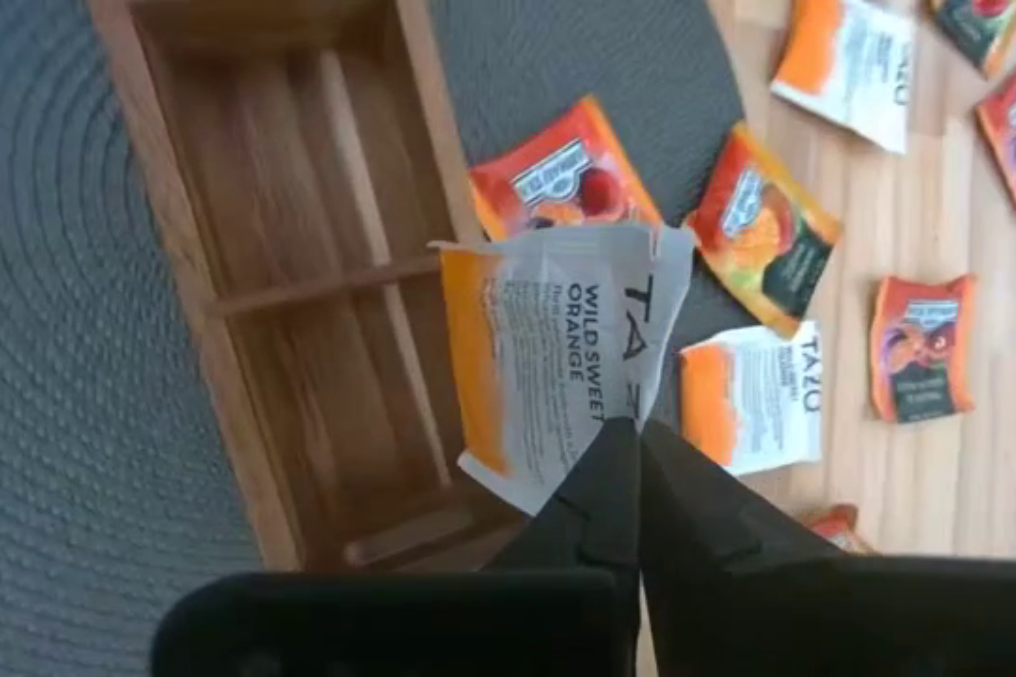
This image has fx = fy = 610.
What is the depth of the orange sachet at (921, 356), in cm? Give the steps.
Physical span ≈ 7.0 cm
Opposite edges: (921, 284), (921, 420)
Apparent span = 420 - 284 = 136 px
Depth = focal length * physical span / apparent span = 610 * 7.0 / 136 = 31.4 cm
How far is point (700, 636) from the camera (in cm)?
6.7
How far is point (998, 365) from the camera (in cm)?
34.2
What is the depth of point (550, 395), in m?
0.123
